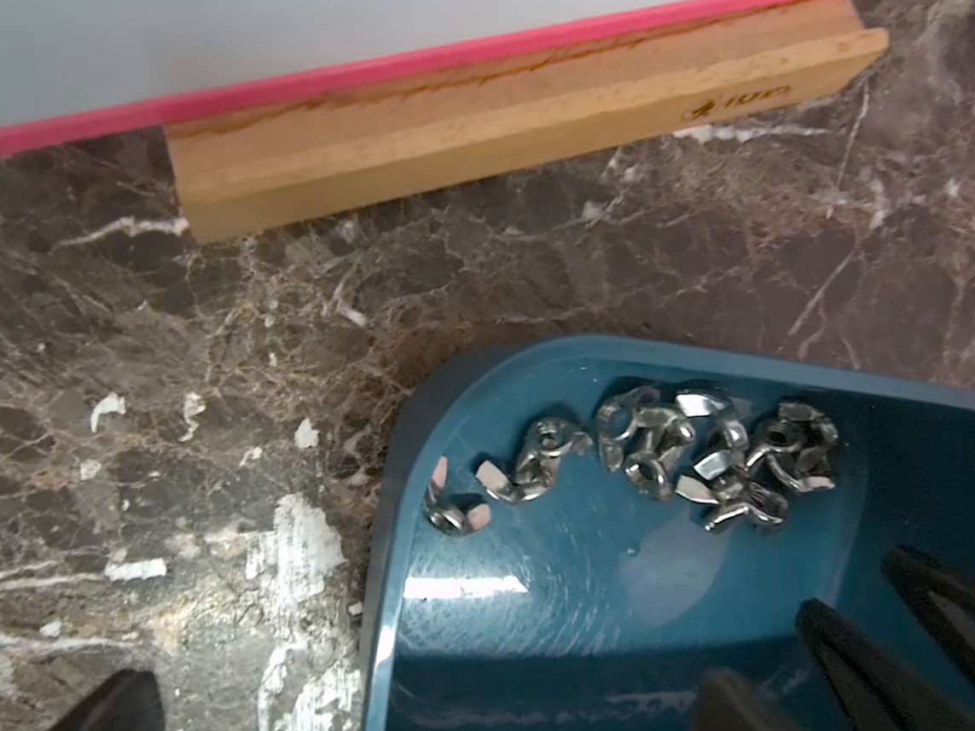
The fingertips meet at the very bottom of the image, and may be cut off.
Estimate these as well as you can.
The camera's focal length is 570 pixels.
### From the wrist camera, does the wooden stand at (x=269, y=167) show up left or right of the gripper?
left

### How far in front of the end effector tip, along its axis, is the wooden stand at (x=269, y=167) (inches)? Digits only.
2.5

